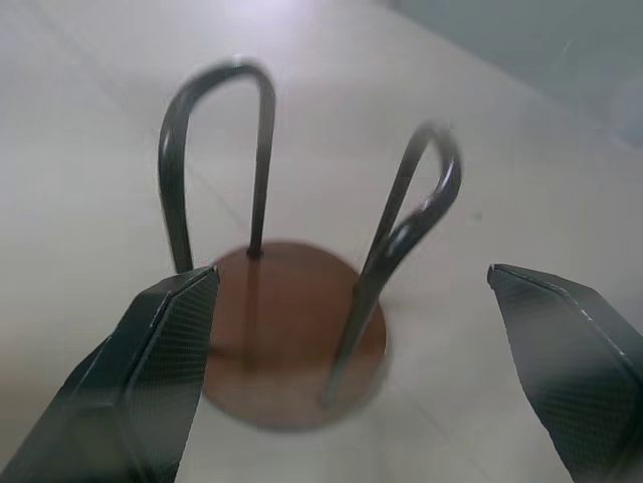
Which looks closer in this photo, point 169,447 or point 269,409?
point 169,447

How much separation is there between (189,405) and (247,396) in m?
0.10

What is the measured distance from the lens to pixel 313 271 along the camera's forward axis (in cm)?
22.9

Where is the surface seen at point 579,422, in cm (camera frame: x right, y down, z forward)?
(4.6, 3.2, 6.9)

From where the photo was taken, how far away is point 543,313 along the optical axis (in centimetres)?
8.0

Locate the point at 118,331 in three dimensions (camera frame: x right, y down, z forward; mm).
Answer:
(-34, 15, 67)

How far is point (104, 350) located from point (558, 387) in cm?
8.1

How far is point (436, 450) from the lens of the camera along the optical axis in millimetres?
175

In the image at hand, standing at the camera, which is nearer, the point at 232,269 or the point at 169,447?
the point at 169,447

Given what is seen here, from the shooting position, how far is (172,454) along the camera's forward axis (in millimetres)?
70

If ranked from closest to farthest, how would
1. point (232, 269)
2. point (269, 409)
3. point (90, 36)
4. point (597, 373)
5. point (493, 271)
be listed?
point (597, 373) < point (493, 271) < point (269, 409) < point (232, 269) < point (90, 36)

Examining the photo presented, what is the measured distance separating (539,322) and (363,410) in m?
0.12

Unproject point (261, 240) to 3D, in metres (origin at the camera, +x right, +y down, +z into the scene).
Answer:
(-0.031, 0.000, 0.227)

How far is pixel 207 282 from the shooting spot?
94mm

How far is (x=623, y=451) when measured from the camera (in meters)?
0.06

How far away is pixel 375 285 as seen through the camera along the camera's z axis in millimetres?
112

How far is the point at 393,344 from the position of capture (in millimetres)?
206

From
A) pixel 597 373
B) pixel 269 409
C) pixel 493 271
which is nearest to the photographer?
pixel 597 373

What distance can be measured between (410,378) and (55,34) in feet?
1.44

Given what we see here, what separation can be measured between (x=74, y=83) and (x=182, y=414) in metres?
0.35

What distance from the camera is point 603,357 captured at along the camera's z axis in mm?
64

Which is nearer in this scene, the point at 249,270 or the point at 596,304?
the point at 596,304
